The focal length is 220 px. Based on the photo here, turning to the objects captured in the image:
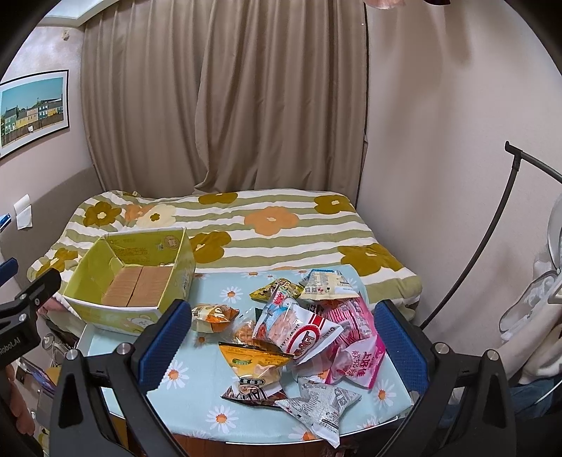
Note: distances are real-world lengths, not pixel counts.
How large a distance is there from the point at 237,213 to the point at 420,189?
96.9cm

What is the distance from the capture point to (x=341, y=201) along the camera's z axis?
130.0 centimetres

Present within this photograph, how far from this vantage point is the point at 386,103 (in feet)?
3.10

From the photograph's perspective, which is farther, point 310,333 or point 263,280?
point 263,280

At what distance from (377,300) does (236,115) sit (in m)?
1.32

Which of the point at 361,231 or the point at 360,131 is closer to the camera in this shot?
the point at 361,231

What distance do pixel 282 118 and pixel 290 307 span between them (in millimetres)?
1323

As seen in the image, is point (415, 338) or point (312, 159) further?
point (312, 159)

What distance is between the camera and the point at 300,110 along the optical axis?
1233 millimetres

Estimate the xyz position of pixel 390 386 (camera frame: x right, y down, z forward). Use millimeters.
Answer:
(178, 240, 261)

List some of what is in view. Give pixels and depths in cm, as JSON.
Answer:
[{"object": "cream-and-orange packet", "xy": [214, 315], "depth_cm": 36.1}, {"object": "silver crumpled packet", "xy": [318, 408], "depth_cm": 23.0}, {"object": "red-and-white shrimp-cracker bag", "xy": [302, 332], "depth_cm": 30.8}, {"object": "pink bag", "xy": [355, 348], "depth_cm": 31.2}, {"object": "white-and-blue packet", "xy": [325, 281], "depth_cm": 43.9}, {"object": "orange-topped pouch", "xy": [255, 359], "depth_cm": 28.4}]

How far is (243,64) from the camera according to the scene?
1012 mm

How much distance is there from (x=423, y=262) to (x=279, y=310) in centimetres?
79.1

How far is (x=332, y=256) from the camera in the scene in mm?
837

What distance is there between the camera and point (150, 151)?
4.357 ft

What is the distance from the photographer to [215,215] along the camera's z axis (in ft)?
3.93

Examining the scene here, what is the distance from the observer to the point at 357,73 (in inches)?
40.95

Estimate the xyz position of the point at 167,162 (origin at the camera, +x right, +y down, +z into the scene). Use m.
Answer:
(-0.878, -0.590, 1.405)
